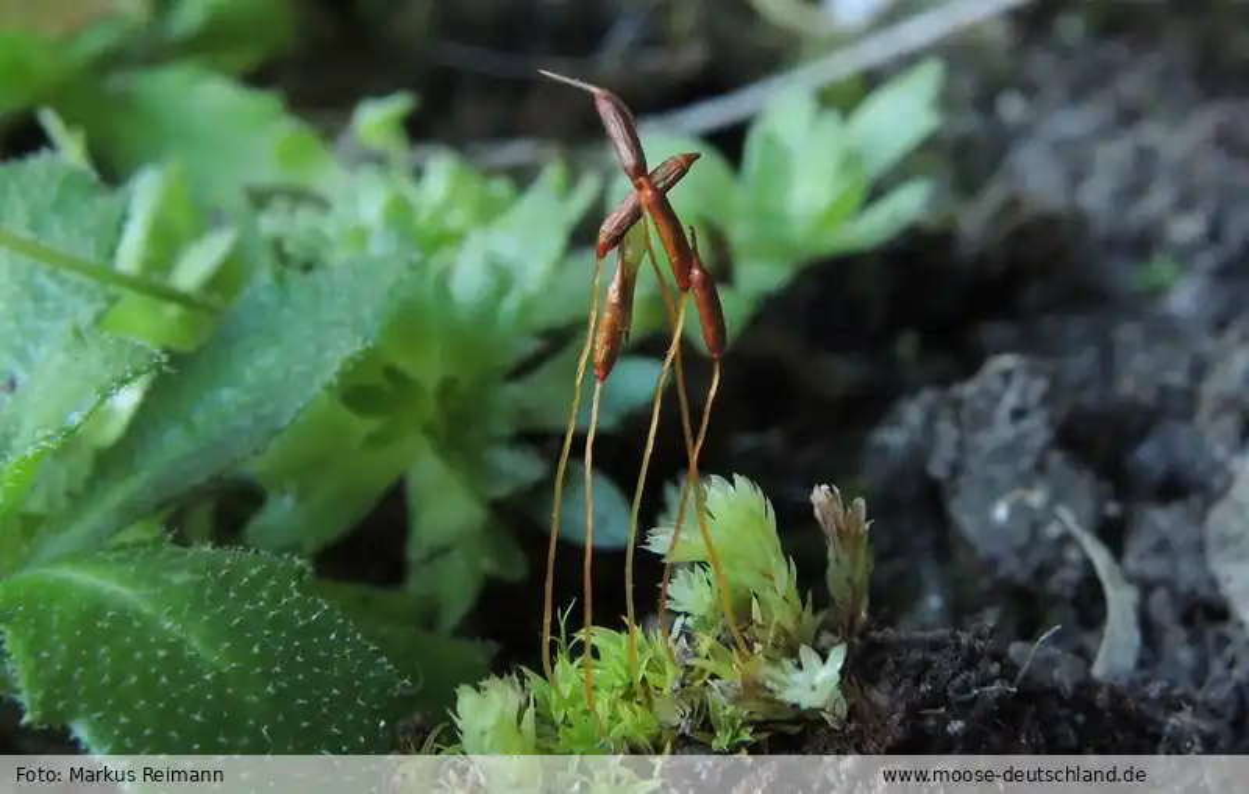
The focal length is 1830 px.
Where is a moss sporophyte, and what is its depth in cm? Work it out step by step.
Location: (709, 557)
Edge pixels: (611, 94), (681, 740)
Span in pixels = √((681 - 611)² + (740 - 94)²) = 650 px
True span ≈ 1.4 cm
Distance = focal length · true span / span in pixels = 1830 · 1.4 / 650 = 3.9 cm
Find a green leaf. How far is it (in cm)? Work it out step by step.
Location: (236, 390)
Edge pixels: (39, 559), (395, 259)
Span in pixels = √((395 - 39)² + (559 - 259)²) = 466 px
True span ≈ 1.2 cm
Distance = focal length · true span / span in pixels = 1830 · 1.2 / 466 = 4.7 cm
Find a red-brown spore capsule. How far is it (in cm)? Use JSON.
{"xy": [708, 303], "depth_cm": 3.8}
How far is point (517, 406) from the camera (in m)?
0.053
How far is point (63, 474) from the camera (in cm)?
4.9
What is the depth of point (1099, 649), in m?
0.049
